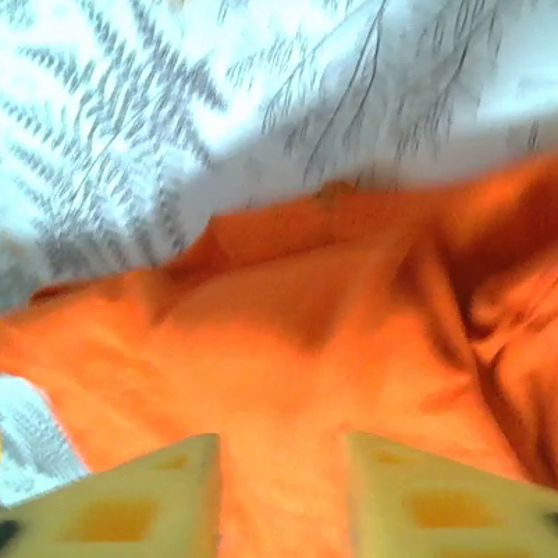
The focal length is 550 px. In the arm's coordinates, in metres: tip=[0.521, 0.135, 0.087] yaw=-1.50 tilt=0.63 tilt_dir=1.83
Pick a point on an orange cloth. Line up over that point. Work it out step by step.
Orange cloth: pixel (486, 322)
Where the gripper would land: (400, 311)
Offset right in the image ≈ 0.018 m
Offset up in the image ≈ 0.001 m
Image right, in the arm's axes = (cos(yaw), sin(yaw)) = (cos(-1.50), sin(-1.50)) = (0.071, -0.997)
Image up, in the arm's axes = (-sin(yaw), cos(yaw)) = (0.997, 0.071)
Move = offset right · image right + offset up · image up = 0.018 · (0.071, -0.997) + 0.001 · (0.997, 0.071) = (0.002, -0.018) m
New position = tip + move = (0.521, 0.135) + (0.002, -0.018) = (0.523, 0.117) m
Length of the move = √(0.002² + (-0.018)²) = 0.018 m
Lined up already (within 0.02 m)? 0.018 < 0.02, so yes
